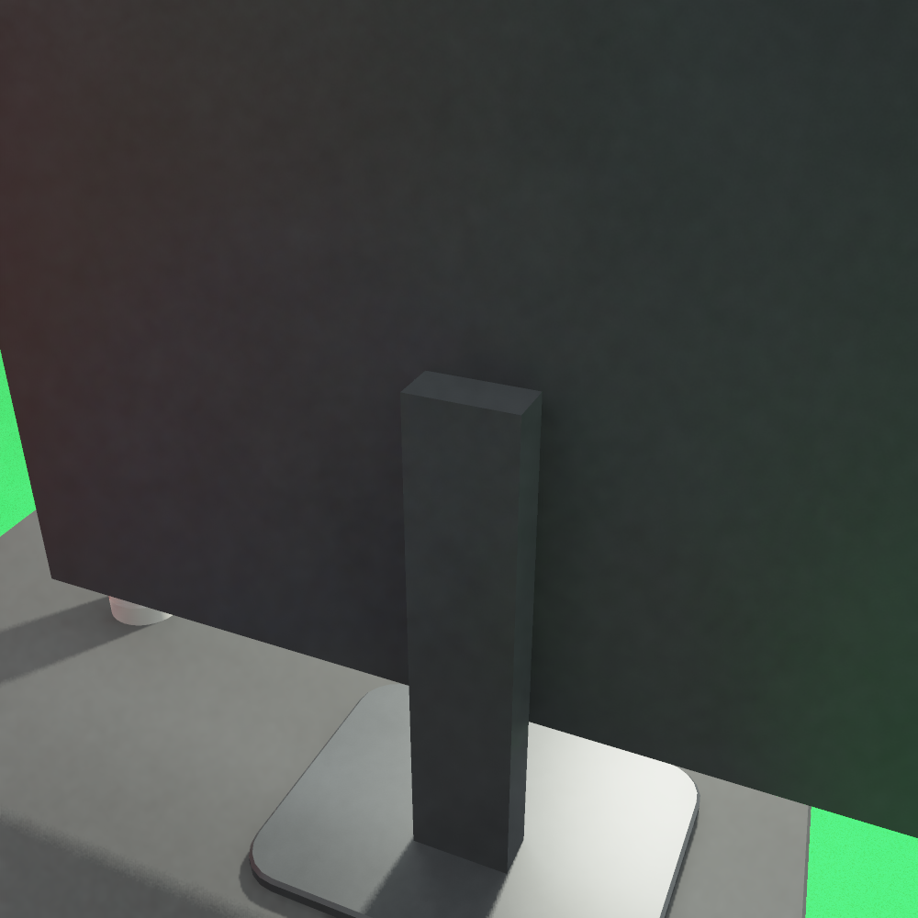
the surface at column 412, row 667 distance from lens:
517 millimetres
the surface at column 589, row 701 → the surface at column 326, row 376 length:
203 millimetres
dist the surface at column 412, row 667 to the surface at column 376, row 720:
157 millimetres
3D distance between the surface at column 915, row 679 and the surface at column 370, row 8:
349 millimetres
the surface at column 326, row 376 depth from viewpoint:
493 millimetres
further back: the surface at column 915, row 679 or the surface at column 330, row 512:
the surface at column 330, row 512
